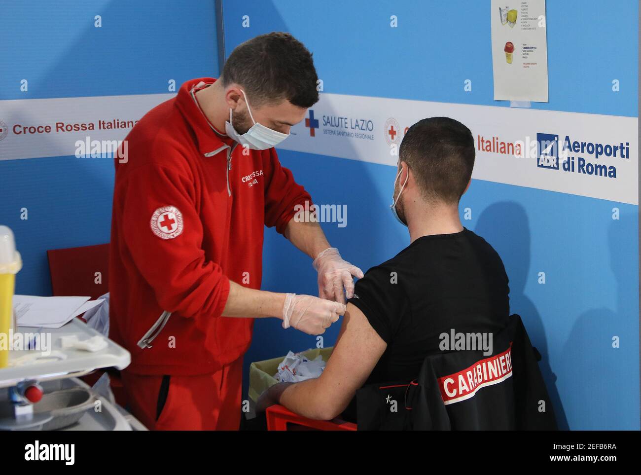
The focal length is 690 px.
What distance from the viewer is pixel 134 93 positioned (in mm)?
3094

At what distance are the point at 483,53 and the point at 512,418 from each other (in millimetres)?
1020

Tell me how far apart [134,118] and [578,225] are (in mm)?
2048

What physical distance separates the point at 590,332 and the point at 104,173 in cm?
214

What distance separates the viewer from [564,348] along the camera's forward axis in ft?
6.26

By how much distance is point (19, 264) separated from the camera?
1.38 m

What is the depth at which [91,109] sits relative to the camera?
2.99 m

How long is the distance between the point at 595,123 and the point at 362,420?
3.05 ft

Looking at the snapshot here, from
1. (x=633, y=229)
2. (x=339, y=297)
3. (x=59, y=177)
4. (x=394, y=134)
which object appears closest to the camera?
(x=633, y=229)

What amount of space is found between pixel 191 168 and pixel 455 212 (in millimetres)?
689

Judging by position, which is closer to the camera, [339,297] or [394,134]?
[339,297]

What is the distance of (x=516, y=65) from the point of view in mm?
1896

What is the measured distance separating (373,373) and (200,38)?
209 cm

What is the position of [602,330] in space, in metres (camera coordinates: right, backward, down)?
(0.73, -1.79, 0.24)

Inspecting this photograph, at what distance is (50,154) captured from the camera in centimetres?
291

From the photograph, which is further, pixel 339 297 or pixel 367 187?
pixel 367 187

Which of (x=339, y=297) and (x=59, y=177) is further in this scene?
(x=59, y=177)

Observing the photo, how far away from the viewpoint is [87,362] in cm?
146

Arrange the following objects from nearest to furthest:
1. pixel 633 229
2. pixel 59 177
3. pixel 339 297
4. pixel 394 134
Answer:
pixel 633 229
pixel 339 297
pixel 394 134
pixel 59 177

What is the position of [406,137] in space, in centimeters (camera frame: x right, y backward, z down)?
(23, -181, -26)

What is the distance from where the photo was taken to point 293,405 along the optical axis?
6.09 ft

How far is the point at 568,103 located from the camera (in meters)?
1.78

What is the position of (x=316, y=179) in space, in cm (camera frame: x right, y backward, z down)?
(-2, -288, -24)
